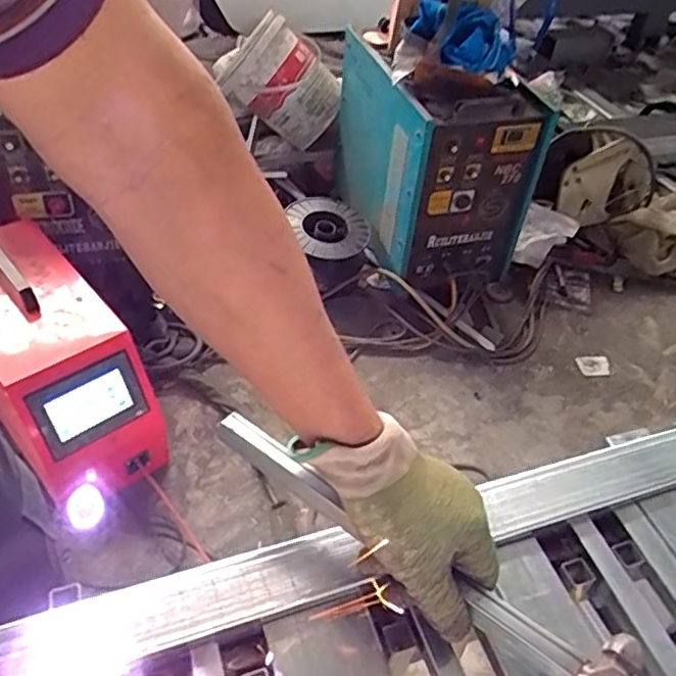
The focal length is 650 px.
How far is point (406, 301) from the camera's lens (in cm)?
187.2

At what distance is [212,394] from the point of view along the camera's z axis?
164.0 cm

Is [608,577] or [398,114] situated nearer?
[608,577]

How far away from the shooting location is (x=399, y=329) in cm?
186.8

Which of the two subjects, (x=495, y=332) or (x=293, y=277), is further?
(x=495, y=332)

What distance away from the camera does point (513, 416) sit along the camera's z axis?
1732 mm

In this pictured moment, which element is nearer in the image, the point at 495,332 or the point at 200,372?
the point at 200,372

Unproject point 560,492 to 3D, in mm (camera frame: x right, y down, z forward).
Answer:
(195, 136, 567)

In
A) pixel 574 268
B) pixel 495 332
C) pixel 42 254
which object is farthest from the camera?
pixel 574 268

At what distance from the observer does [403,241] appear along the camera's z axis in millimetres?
1732

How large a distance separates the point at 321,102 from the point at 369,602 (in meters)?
1.718

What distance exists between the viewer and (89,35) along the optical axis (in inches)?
11.05

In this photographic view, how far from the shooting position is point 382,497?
1.466ft

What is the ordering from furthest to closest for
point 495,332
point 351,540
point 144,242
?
point 495,332, point 351,540, point 144,242

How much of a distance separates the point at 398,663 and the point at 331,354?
24.6 centimetres

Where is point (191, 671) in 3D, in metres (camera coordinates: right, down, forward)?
(-0.102, 0.231, 0.448)

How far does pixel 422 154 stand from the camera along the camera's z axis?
1554 millimetres

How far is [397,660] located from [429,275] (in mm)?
1458

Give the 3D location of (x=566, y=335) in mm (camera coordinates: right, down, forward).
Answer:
(705, -8, 2000)

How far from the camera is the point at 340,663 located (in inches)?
18.39

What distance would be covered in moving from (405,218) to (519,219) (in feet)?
1.358

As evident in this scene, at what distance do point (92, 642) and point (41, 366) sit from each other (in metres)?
0.958

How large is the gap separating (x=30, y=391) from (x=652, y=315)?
1.845 meters
